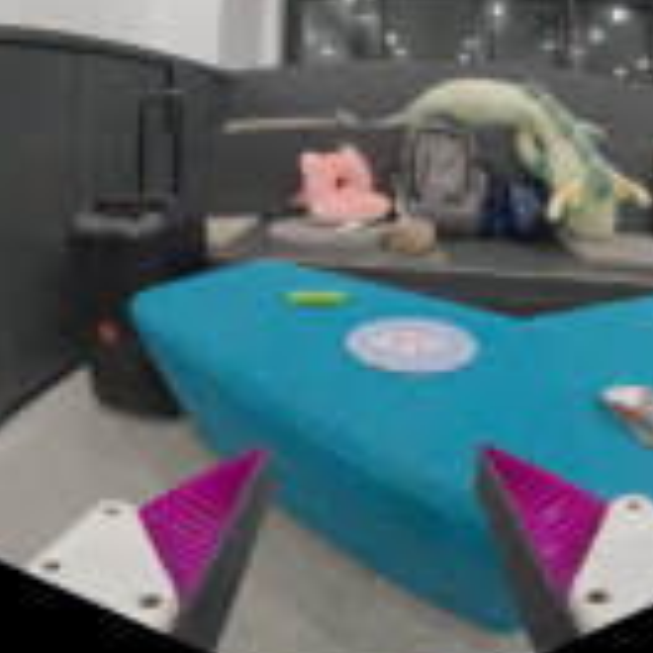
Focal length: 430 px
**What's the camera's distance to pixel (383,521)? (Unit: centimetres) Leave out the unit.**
50.9

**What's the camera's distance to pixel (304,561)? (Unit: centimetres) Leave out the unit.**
76.0

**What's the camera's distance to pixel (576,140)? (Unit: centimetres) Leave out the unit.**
116.3

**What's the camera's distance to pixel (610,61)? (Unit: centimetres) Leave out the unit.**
221.1

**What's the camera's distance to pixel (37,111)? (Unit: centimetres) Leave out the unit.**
98.2

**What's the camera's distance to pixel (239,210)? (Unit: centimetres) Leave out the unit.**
178.7

